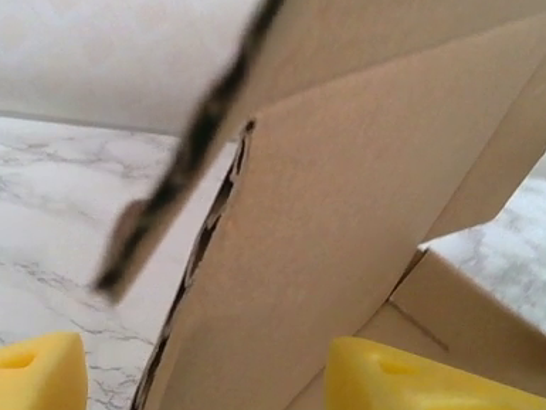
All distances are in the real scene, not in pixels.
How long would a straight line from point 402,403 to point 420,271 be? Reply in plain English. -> Looks like 309 millimeters.
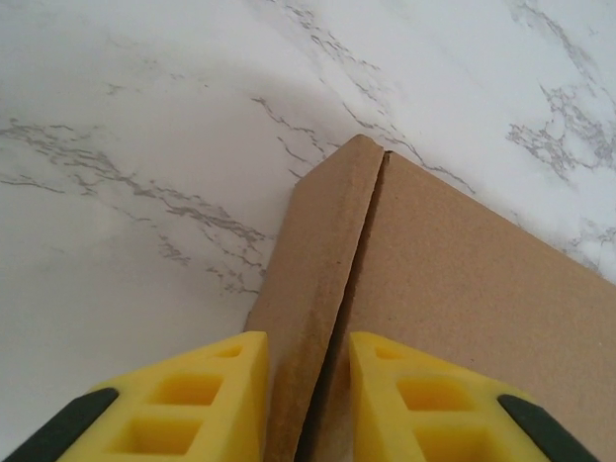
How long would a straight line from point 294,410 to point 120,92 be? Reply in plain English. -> Looks like 111 millimeters.
